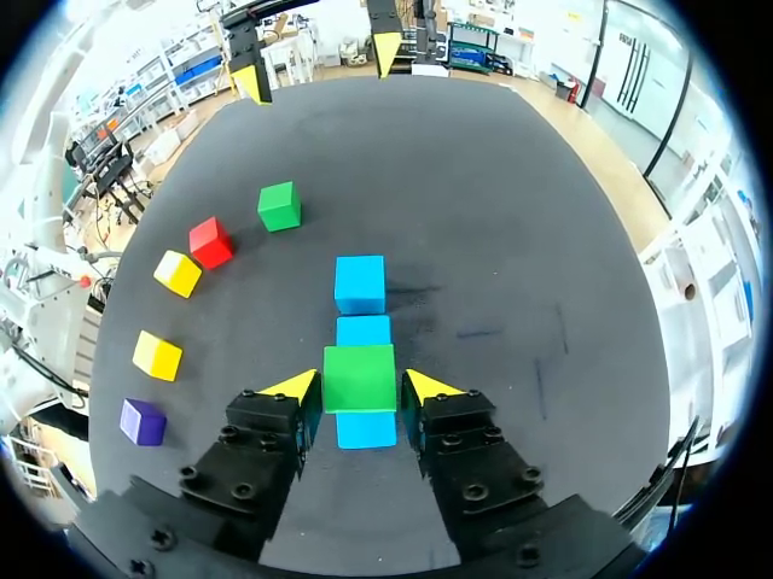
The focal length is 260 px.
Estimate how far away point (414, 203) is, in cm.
22.2
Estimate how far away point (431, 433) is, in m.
0.065
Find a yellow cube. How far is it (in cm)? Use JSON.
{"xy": [178, 272], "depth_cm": 17.4}
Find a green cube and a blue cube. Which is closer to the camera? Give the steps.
Green cube: pixel (358, 373), depth ≈ 10.1 cm
Blue cube: pixel (360, 280), depth ≈ 15.6 cm
Compare the depths: 10.1 < 15.6
Answer: green cube
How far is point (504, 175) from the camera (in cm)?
23.8
